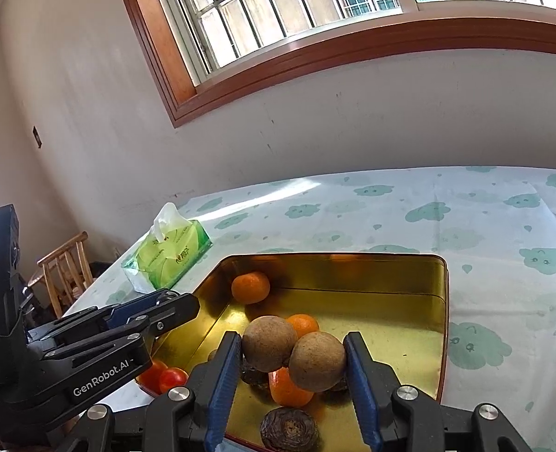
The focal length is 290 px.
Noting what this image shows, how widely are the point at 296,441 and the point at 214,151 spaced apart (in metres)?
0.843

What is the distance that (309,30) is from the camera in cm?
64.1

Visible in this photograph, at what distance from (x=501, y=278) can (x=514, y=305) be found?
0.037m

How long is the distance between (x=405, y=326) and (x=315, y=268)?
104mm

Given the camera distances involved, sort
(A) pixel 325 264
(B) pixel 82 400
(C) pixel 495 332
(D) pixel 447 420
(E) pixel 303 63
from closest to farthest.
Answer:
(D) pixel 447 420
(B) pixel 82 400
(C) pixel 495 332
(A) pixel 325 264
(E) pixel 303 63

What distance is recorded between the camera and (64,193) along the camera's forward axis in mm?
1938

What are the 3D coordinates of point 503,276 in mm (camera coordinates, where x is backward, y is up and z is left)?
(-210, -41, -219)

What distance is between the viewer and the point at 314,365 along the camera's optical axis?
96 millimetres

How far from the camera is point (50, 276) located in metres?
1.084

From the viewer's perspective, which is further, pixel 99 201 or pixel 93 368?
pixel 99 201

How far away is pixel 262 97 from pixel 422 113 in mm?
392

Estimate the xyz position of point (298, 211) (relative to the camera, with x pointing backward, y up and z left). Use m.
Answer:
(-0.483, 0.025, -0.034)

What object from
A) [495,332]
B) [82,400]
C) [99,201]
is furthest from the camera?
[99,201]

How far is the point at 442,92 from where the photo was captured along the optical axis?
18.17 inches

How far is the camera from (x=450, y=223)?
12.26 inches

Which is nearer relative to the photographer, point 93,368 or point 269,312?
point 93,368

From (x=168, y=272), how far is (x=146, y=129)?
31.60 inches

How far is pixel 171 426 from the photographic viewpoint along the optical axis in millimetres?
56

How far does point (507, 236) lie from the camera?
0.253 meters

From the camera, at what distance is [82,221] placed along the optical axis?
2.021 m

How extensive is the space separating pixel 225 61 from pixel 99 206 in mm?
1286

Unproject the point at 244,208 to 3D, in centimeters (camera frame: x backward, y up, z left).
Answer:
(-57.7, 3.5, 6.7)

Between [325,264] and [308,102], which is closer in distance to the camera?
[325,264]
